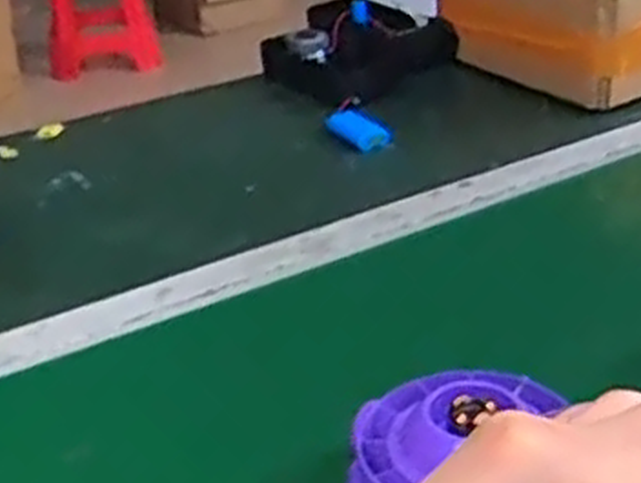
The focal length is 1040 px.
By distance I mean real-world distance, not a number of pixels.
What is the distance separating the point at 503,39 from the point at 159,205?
438 millimetres

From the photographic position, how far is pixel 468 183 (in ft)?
3.102

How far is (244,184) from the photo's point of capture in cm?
100.4

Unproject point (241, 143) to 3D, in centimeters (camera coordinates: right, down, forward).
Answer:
(-7.8, -9.7, 102.6)

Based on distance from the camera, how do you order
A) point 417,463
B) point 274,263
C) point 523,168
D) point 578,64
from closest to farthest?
point 417,463, point 274,263, point 523,168, point 578,64

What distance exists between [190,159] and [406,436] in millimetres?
511

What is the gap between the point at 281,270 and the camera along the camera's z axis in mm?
850

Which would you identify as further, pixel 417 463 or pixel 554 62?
pixel 554 62

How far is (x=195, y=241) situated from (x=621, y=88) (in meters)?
0.474

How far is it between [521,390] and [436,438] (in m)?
0.075

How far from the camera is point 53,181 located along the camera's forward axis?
1.005 meters

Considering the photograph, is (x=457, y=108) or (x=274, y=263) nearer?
(x=274, y=263)

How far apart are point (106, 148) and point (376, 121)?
0.280m

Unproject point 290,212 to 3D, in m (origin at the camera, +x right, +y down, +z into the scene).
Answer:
(-0.029, -0.028, 1.001)

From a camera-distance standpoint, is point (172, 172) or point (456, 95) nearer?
point (172, 172)

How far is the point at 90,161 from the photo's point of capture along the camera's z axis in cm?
105.5

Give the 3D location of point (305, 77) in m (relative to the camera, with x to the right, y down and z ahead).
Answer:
(-0.018, -0.195, 1.235)

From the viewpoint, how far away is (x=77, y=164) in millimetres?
1046

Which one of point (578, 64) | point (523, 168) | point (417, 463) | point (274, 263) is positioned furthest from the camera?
point (578, 64)

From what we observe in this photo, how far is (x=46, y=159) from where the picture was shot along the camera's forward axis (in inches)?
41.43

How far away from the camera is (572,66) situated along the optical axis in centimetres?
110.7

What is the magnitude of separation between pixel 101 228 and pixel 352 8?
1.495 ft

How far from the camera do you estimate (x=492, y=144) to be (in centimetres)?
111.7
